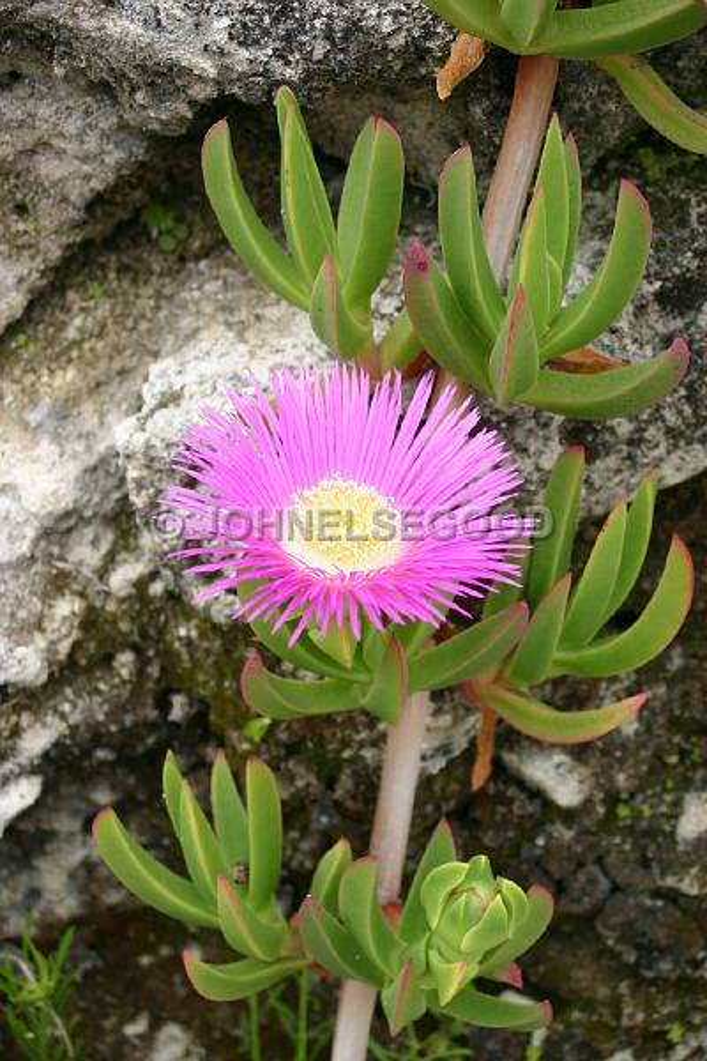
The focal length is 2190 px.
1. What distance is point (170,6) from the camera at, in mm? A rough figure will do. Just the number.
520
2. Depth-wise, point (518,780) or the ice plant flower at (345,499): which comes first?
ice plant flower at (345,499)
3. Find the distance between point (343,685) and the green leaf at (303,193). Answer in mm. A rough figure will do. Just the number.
115
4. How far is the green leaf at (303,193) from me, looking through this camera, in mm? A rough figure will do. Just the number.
494
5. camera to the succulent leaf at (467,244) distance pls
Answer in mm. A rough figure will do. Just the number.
475
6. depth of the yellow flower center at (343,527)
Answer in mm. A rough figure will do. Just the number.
519
